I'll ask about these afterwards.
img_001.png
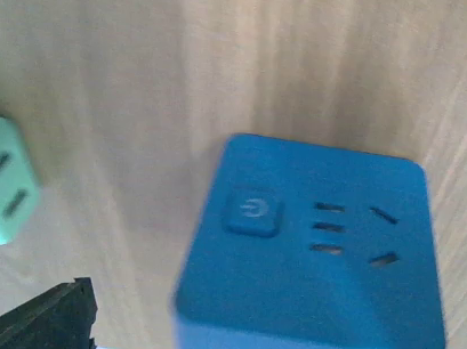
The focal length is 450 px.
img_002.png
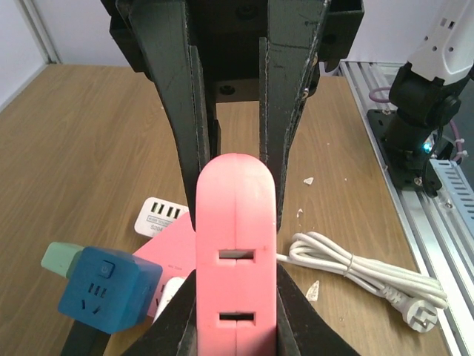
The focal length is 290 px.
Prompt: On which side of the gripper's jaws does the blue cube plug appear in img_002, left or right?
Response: Left.

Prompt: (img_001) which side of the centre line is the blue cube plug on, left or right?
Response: Right.

